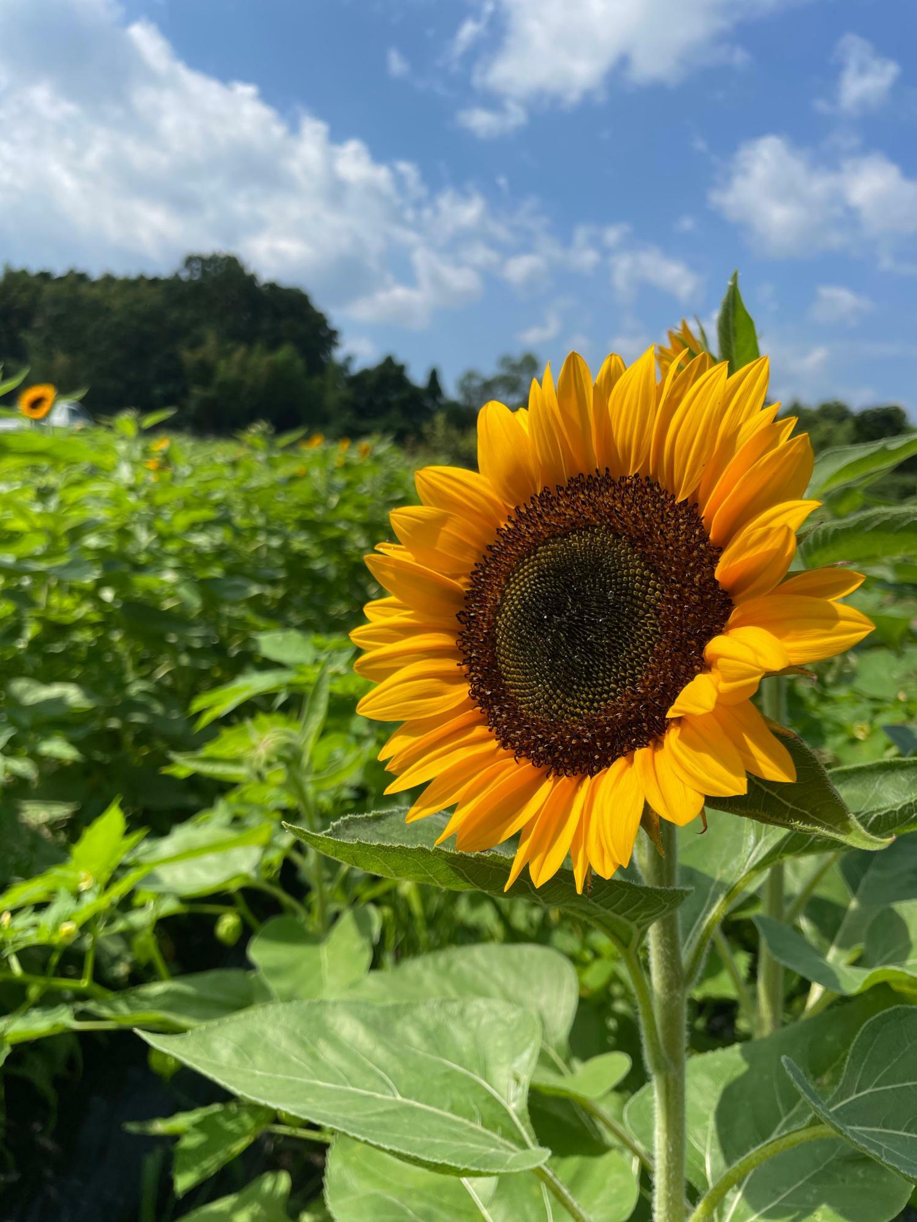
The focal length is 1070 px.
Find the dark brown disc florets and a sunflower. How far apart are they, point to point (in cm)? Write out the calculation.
Dark brown disc florets: pixel (590, 619), depth ≈ 28.8 cm
Sunflower: pixel (598, 610), depth ≈ 28.8 cm
Difference in the image plane ≈ 0.3 cm
Depth difference = 28.8 - 28.8 = 0.0 cm
Total distance = √(difference in the image plane² + depth difference²) = √(0.3² + 0.0²) = 0.3 cm
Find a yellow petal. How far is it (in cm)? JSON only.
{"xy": [804, 624], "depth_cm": 24.0}
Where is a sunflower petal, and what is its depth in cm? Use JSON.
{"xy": [505, 454], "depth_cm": 30.2}
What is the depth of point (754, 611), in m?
0.249
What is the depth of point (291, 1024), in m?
0.314
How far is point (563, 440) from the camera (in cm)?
29.8
